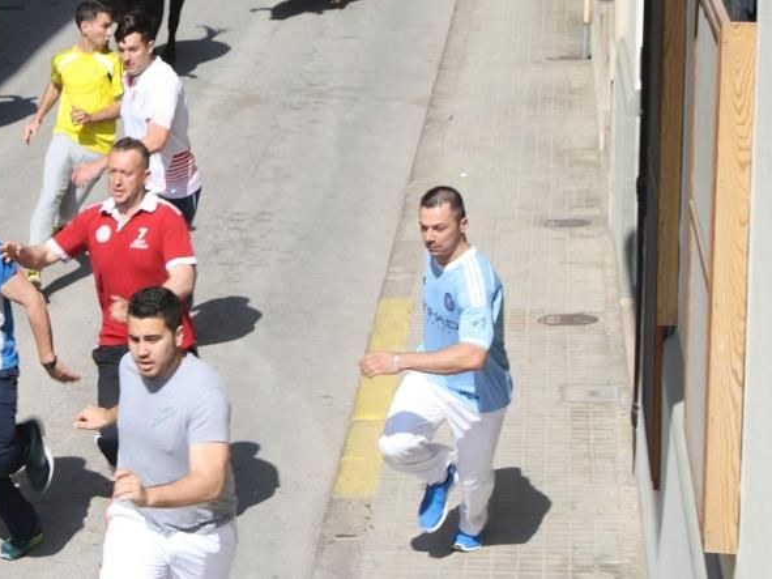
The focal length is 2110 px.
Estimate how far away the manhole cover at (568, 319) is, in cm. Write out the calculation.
Endpoints: (537, 320), (598, 319)
Physical size ≈ 35.7 cm
Size in pixels = √((598 - 537)² + (320 - 319)²) = 61 px
Depth = focal length × physical size / size in pixels = 2110 × 35.7 / 61 = 1234.9 cm
